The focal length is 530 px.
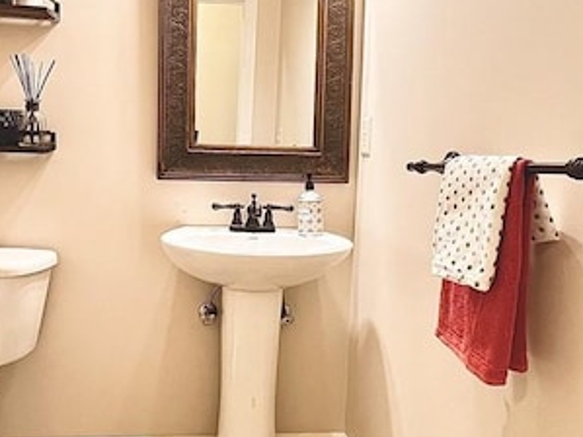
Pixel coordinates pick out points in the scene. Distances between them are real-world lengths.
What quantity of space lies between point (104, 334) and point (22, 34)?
38.2 inches

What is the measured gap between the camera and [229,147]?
1664mm

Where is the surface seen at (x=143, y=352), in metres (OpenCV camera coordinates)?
(-0.49, 0.42, 1.76)

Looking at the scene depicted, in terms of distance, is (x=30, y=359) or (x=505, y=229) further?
(x=30, y=359)

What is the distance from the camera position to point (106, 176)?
1.63m

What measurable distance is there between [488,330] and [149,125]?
1.15 metres

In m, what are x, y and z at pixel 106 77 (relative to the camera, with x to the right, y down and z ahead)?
(-0.58, -0.44, 1.57)

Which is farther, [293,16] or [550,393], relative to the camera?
[293,16]

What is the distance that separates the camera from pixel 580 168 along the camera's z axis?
0.73m

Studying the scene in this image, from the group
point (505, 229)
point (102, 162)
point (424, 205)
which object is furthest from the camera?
point (102, 162)

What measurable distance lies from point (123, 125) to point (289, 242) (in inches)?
24.8

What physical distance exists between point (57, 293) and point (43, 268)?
164mm

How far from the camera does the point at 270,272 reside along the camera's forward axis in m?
1.37

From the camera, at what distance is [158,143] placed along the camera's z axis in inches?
63.4

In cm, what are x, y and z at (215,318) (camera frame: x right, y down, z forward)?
(-25, 31, 176)

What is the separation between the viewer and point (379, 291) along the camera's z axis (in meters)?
1.59

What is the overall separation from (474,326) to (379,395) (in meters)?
0.75

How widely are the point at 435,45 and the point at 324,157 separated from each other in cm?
59

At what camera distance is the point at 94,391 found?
5.76ft

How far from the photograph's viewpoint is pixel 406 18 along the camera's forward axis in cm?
136

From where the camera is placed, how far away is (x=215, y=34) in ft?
5.22

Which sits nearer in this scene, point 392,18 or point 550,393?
point 550,393

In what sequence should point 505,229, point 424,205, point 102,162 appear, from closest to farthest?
point 505,229
point 424,205
point 102,162
